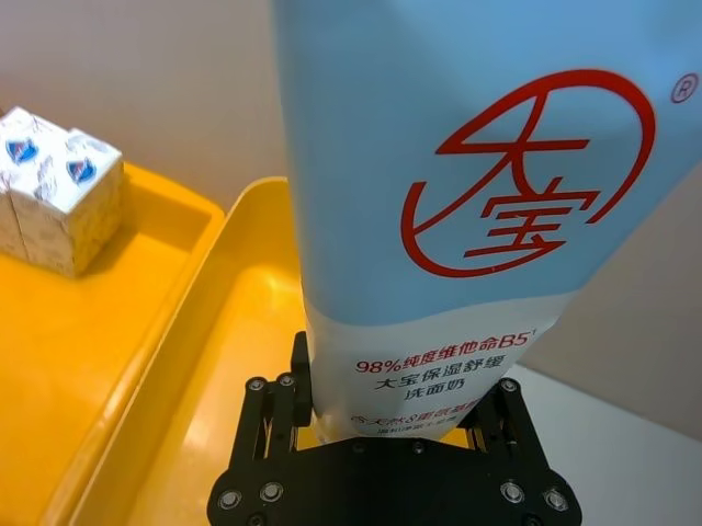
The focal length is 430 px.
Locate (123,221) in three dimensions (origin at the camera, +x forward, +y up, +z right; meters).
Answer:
(0.359, 0.035, -0.192)

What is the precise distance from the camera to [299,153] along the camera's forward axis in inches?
2.33

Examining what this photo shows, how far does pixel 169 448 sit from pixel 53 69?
27.8 centimetres

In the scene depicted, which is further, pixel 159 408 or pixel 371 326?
pixel 159 408

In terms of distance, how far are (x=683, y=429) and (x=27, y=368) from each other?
24.11 inches

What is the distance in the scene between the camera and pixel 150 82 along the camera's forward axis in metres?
0.28

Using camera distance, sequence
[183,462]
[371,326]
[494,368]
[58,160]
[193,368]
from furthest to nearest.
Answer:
[193,368]
[183,462]
[58,160]
[494,368]
[371,326]

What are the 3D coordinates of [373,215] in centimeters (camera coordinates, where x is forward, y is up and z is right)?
(6.2, 0.7, 0.3)

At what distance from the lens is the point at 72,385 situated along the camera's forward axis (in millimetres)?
300

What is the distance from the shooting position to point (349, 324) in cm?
8.3

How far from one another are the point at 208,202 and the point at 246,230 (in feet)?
0.12

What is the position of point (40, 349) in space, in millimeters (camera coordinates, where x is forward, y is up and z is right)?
(304, -61, -223)

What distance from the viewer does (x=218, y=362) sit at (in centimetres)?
34.2

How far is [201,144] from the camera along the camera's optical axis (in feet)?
1.04

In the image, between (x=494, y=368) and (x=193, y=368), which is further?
(x=193, y=368)

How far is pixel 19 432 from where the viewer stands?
277mm

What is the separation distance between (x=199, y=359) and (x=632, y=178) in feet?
1.07

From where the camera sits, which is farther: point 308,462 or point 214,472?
point 214,472

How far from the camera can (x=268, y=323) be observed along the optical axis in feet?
1.22

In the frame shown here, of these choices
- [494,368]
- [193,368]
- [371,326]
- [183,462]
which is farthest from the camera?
[193,368]

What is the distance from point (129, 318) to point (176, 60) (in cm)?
19.4

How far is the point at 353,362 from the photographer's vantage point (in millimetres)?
93

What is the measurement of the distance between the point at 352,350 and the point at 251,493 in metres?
0.05
